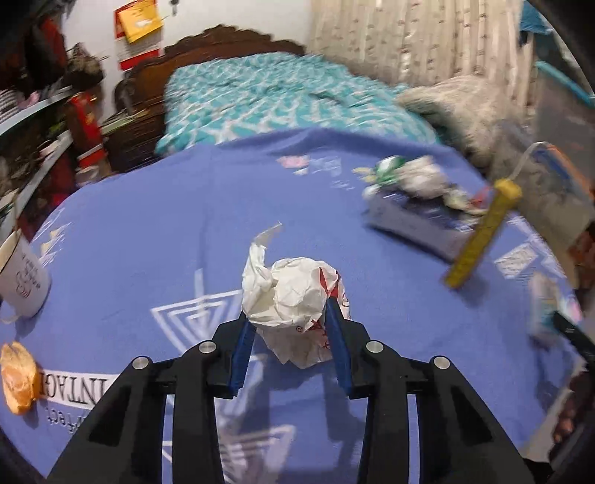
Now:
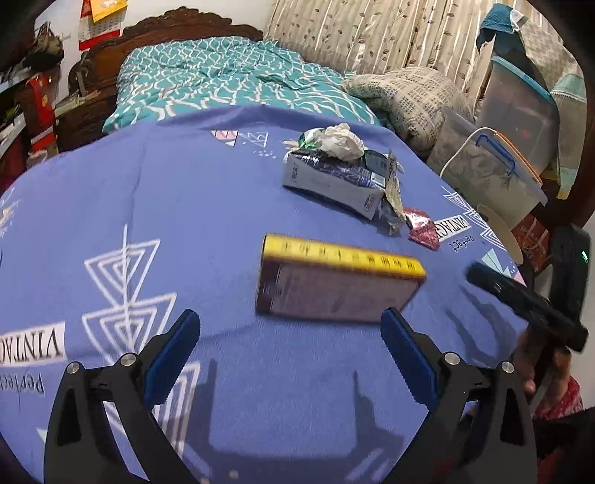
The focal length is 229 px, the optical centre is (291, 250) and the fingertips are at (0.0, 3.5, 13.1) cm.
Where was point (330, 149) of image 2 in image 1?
[418, 188]
